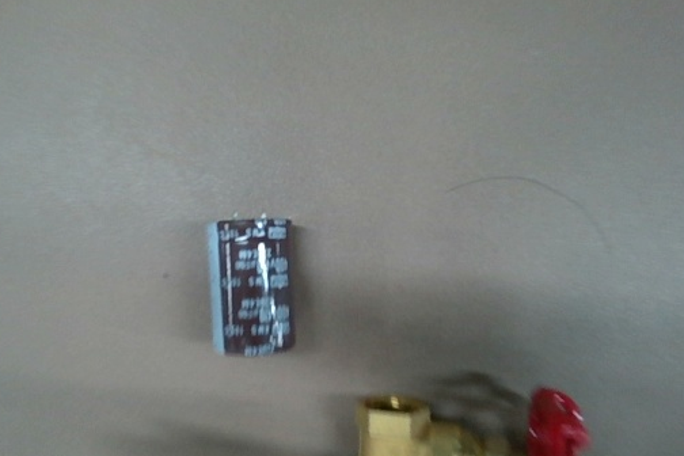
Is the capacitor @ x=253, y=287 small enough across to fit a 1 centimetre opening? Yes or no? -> No.
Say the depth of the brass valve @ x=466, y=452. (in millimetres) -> Approx. 179 millimetres.
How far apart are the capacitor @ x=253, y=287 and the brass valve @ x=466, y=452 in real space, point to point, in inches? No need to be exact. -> Approx. 4 inches.
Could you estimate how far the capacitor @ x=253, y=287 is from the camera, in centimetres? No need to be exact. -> Approx. 18 centimetres.
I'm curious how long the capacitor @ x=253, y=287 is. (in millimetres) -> Approx. 46 millimetres.
